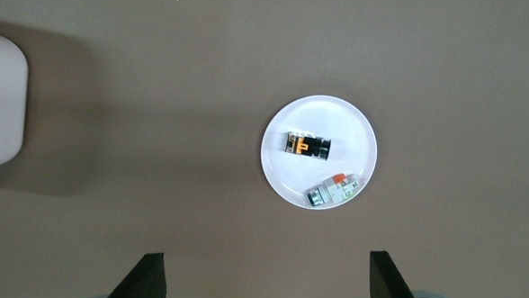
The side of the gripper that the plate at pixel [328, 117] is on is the right.
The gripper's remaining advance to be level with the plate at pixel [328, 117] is 399 millimetres.
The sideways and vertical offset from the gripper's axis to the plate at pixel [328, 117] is 77 millimetres right and 37 millimetres up.
